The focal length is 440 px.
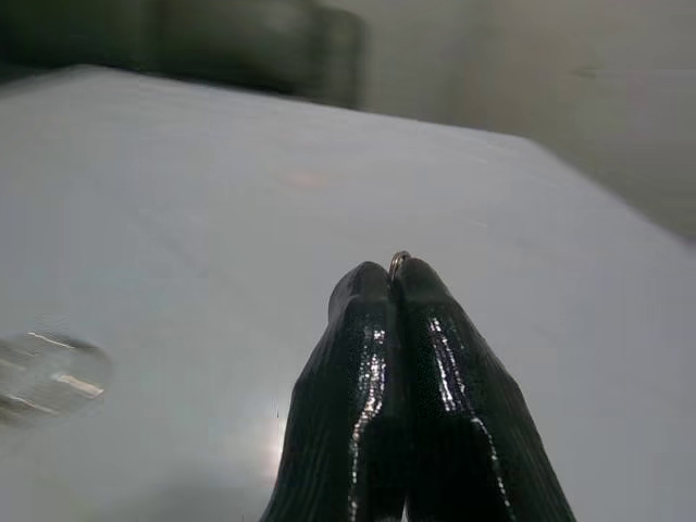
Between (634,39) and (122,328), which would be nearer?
(122,328)

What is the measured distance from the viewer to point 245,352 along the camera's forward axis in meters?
0.21

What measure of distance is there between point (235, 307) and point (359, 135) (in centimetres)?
60.5

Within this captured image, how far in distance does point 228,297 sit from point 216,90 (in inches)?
28.36

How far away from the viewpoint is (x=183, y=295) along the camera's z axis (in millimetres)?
246

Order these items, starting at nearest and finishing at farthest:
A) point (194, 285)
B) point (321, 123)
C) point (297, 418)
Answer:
point (297, 418), point (194, 285), point (321, 123)

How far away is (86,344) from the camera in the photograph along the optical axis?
202mm

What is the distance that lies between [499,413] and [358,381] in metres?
0.02

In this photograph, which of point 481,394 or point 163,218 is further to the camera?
point 163,218

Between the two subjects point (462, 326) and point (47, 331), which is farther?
point (47, 331)

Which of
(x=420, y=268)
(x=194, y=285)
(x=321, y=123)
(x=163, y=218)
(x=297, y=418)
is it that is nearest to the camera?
(x=297, y=418)

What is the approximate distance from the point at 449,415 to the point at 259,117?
2.653 ft

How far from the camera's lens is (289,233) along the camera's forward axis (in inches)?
13.08

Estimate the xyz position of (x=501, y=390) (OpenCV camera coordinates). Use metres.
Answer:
(0.022, 0.020, 0.064)

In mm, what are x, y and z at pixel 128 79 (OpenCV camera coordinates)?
(-423, -335, 854)

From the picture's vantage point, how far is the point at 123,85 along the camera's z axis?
33.41 inches

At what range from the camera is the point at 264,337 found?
0.22 meters

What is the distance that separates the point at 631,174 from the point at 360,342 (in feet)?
3.17

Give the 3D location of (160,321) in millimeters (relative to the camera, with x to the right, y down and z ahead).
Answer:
(-95, 34, 223)

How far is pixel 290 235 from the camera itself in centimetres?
32.9

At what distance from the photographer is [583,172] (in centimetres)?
87.2

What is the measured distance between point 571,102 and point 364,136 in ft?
1.50

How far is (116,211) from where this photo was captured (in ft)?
1.06
